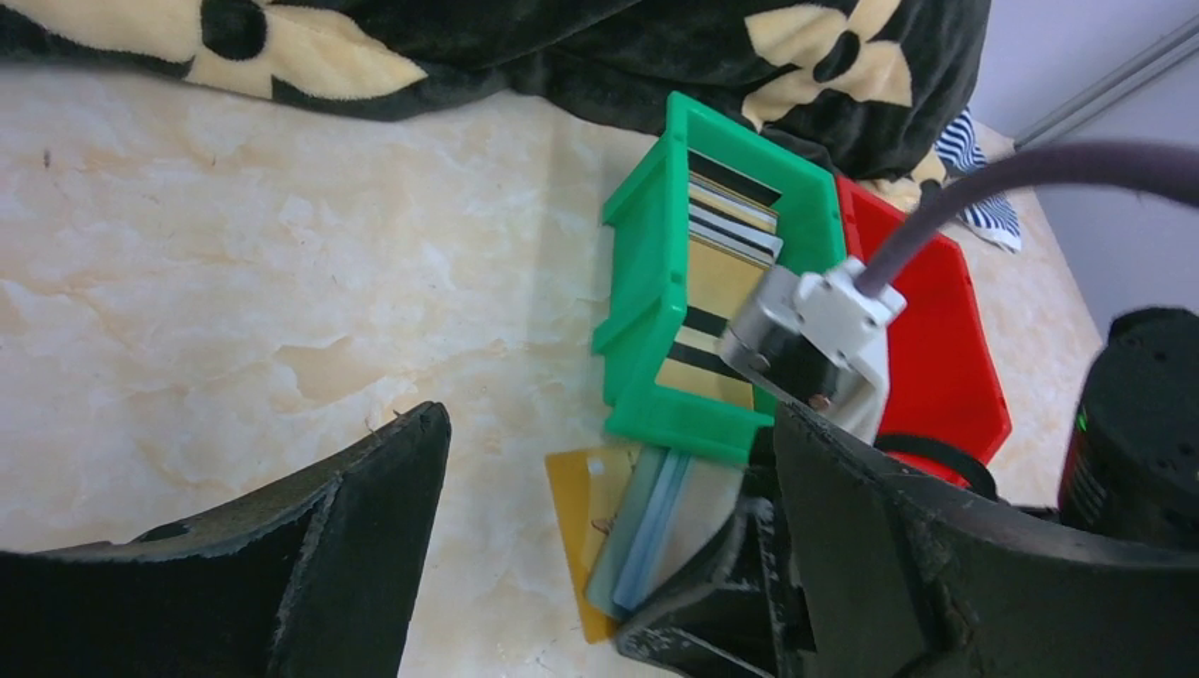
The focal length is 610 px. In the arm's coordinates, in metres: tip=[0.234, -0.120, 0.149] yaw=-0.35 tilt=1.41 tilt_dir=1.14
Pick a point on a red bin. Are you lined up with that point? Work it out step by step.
Red bin: at (946, 406)
Where the gripper would land if lowered straight down: (454, 531)
Gap right in the picture ≈ 0.299 m
Gap up in the picture ≈ 0.104 m
Picture right, in the arm's axes = (cos(yaw), sin(yaw)) = (cos(-0.35), sin(-0.35)) = (0.939, -0.343)
Picture up, in the arm's axes = (-sin(yaw), cos(yaw)) = (0.343, 0.939)
Move = gap right × picture right + gap up × picture up = 0.299 × (0.939, -0.343) + 0.104 × (0.343, 0.939) = (0.316, -0.005) m
Target = tip + move = (0.234, -0.120) + (0.316, -0.005) = (0.550, -0.125) m
Length of the move = √(0.316² + (-0.005)²) = 0.316 m
Lined up (within 0.02 m)? 0.316 ≥ 0.02, so no
